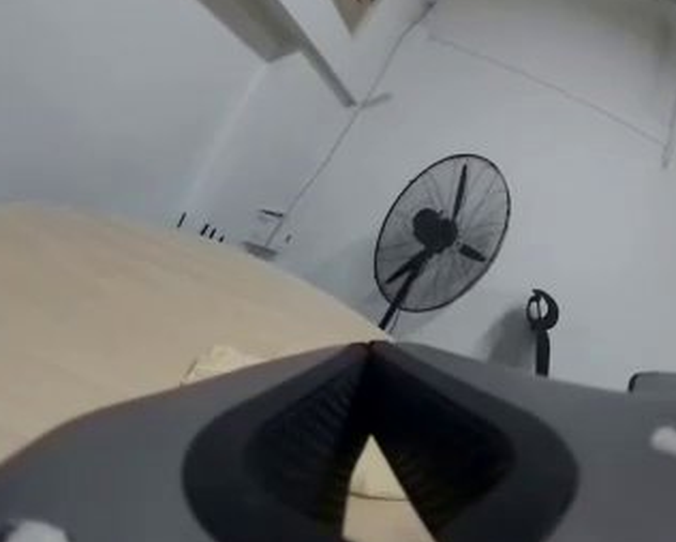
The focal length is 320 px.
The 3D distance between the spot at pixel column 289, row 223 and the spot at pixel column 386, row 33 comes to 123.0 cm.
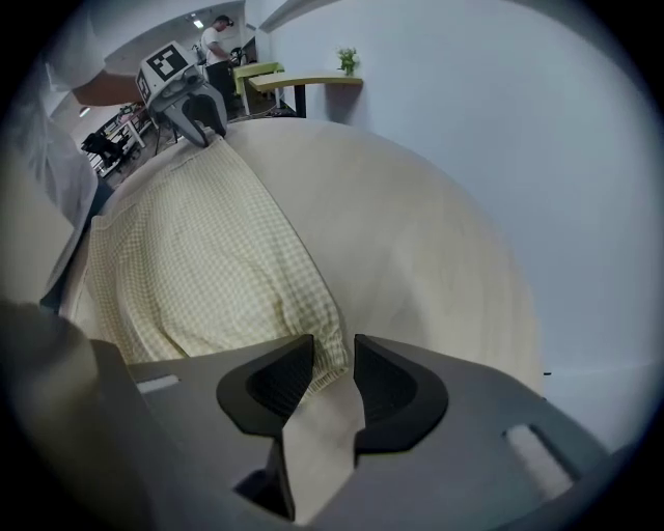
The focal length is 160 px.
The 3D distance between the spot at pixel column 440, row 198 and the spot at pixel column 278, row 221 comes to 21.5 cm.
